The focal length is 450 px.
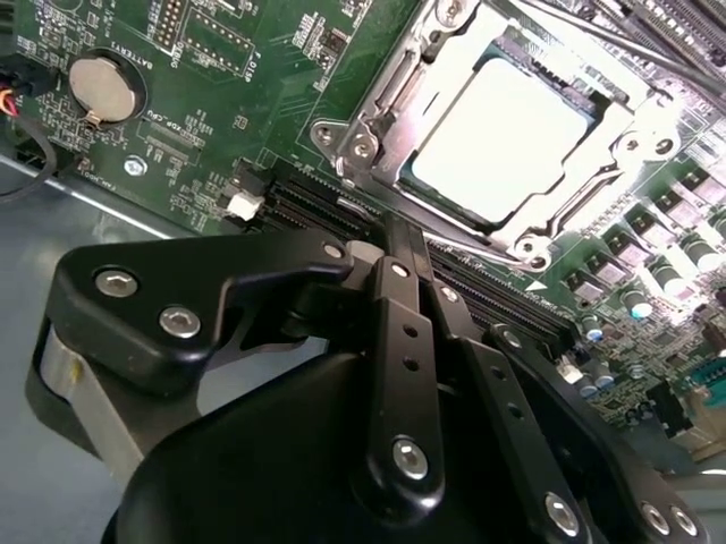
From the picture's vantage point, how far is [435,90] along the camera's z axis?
0.13 meters

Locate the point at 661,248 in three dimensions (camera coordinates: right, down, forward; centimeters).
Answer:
(11.2, -0.8, 16.6)

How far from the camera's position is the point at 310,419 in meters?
0.07

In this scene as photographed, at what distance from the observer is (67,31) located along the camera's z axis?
13.4 cm

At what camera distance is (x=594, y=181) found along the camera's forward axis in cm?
14.7

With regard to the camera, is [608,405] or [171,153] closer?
[171,153]

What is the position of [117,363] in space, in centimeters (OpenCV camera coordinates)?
(-3.7, 1.4, 6.8)

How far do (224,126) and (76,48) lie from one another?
4.8 centimetres

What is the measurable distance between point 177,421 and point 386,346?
37 mm

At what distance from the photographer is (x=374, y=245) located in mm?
147

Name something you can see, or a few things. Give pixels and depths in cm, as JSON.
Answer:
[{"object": "coin battery", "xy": [102, 87], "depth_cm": 13.8}, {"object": "cpu", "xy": [499, 137], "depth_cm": 13.7}]

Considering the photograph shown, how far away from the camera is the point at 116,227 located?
162 mm

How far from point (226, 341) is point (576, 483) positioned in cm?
7.7

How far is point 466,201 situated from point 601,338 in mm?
97

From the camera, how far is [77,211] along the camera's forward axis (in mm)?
157

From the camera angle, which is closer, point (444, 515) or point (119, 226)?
point (444, 515)

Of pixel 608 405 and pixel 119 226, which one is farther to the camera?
pixel 608 405

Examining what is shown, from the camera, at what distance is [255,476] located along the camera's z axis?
58 mm
